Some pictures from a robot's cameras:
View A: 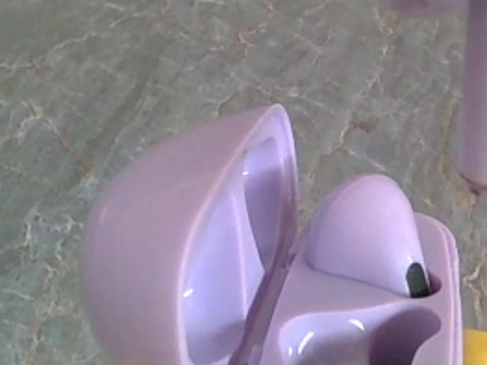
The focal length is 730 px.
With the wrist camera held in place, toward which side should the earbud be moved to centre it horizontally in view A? left
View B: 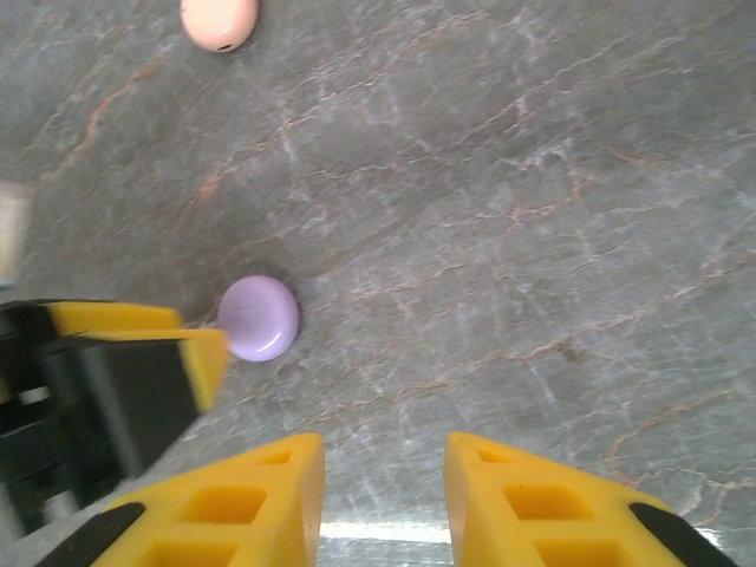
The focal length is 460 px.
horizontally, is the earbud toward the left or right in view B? left
